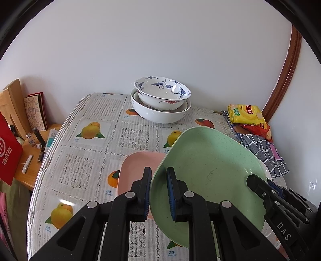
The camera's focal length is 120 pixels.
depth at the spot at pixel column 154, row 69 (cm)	42
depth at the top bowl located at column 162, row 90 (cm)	44
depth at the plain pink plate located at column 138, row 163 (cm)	26
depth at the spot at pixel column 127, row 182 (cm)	23
